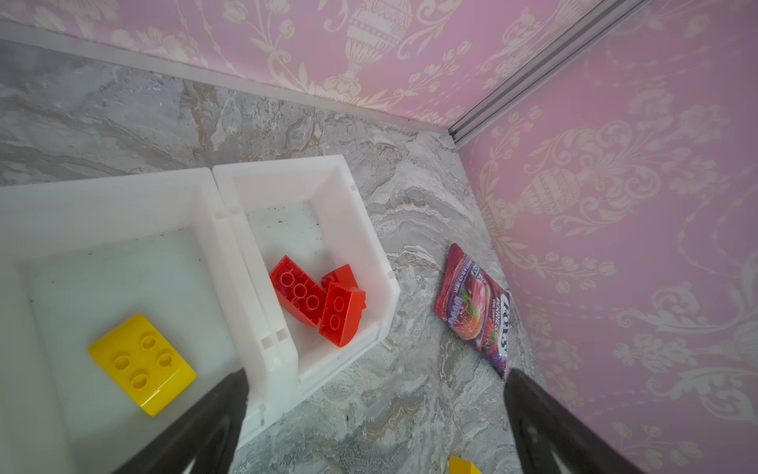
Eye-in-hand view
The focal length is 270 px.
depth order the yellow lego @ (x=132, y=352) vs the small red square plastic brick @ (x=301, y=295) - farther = small red square plastic brick
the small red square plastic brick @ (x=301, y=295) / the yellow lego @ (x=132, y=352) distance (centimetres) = 12.3
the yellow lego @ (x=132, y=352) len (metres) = 0.060
